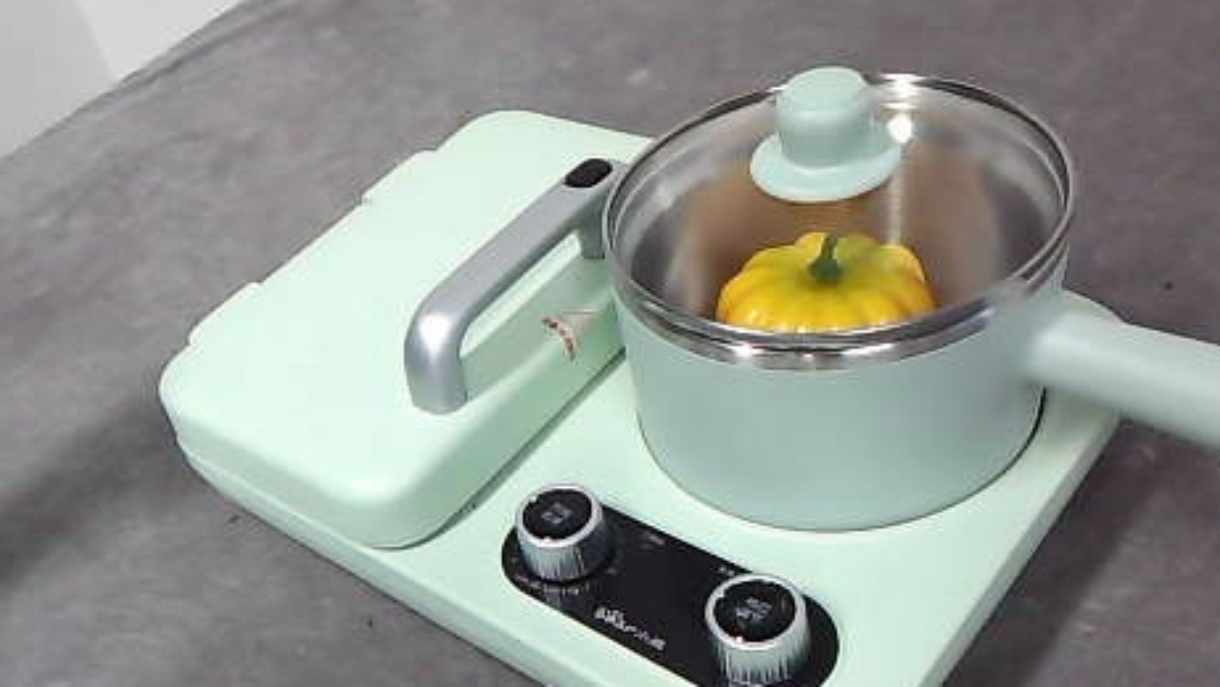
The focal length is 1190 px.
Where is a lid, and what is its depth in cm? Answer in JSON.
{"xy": [928, 167], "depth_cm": 44.2}
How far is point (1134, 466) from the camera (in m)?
0.489
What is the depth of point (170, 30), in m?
1.470
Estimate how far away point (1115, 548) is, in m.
0.466
